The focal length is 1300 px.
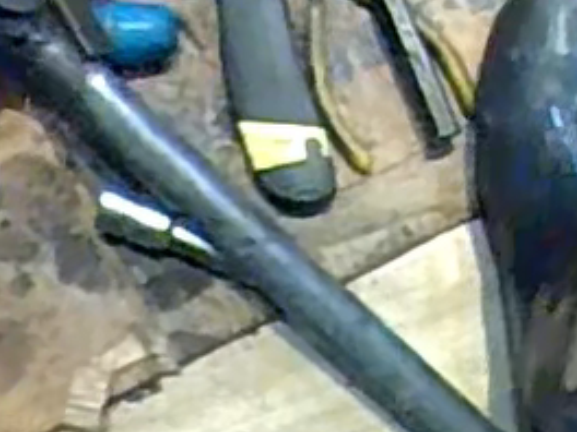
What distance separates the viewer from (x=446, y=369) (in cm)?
59.5

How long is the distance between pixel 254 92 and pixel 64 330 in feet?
0.458

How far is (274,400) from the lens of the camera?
23.52 inches

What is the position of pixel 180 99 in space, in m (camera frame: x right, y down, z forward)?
(-0.050, -0.054, 0.597)

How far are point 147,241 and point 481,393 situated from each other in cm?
16.7

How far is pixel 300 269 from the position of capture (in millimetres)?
561

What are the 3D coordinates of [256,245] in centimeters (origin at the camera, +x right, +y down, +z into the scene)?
(-1.4, 1.3, 56.1)

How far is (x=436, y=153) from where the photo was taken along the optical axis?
0.596m

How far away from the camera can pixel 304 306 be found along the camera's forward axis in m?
0.565

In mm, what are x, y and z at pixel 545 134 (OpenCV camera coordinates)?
(109, -35, 550)

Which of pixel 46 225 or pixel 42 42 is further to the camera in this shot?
pixel 46 225

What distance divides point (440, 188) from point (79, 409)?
0.625ft

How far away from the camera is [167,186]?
55.5 cm

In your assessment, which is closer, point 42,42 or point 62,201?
point 42,42

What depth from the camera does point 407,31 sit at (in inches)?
22.78

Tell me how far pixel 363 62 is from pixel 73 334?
18.4 cm

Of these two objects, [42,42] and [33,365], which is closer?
[42,42]

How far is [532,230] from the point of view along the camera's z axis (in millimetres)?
553

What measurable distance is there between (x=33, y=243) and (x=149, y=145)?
8.9cm

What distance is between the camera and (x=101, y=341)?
1.942ft

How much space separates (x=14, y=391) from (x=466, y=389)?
0.206m
